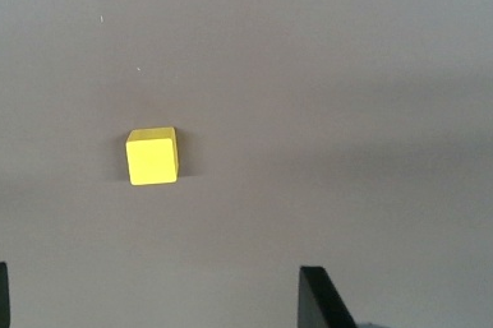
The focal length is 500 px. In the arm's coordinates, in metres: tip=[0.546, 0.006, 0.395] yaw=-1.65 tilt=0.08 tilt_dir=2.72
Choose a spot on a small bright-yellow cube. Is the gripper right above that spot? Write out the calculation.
Small bright-yellow cube: pixel (150, 147)
Going straight down, the gripper lands at: (187, 84)
Gap right in the picture ≈ -0.038 m
Gap up in the picture ≈ -0.058 m
Picture right, in the arm's axes = (cos(yaw), sin(yaw)) = (cos(-1.65), sin(-1.65)) = (-0.079, -0.997)
Picture up, in the arm's axes = (-sin(yaw), cos(yaw)) = (0.997, -0.079)
Move = gap right * picture right + gap up * picture up = -0.038 * (-0.079, -0.997) + (-0.058) * (0.997, -0.079) = (-0.055, 0.042) m
Target = tip + move = (0.546, 0.006) + (-0.055, 0.042) = (0.491, 0.048) m
Distance to move = sqrt((-0.055)^2 + 0.042^2) = 0.069 m
Lined up (within 0.02 m)? 0.069 >= 0.02, so no
